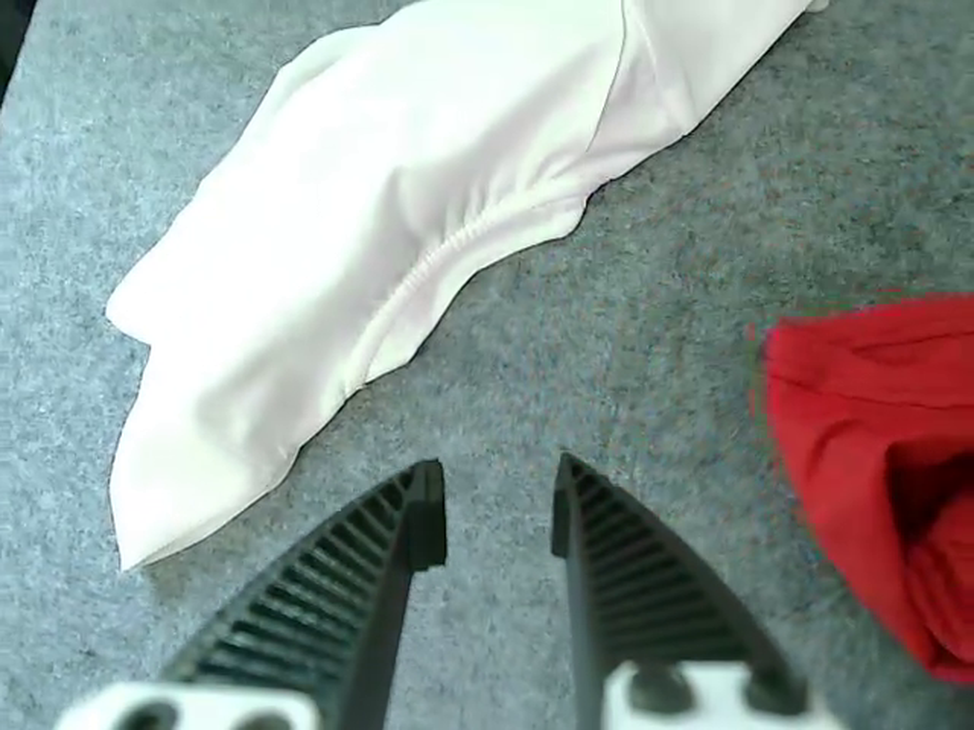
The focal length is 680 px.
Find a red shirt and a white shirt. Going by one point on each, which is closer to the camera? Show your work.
Red shirt: pixel (884, 455), depth ≈ 24.4 cm
White shirt: pixel (410, 199), depth ≈ 28.1 cm
Compare the depths: 24.4 < 28.1
Closer to the camera: red shirt
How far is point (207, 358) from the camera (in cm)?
26.8
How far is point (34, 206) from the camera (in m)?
0.374
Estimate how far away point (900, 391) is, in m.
0.262
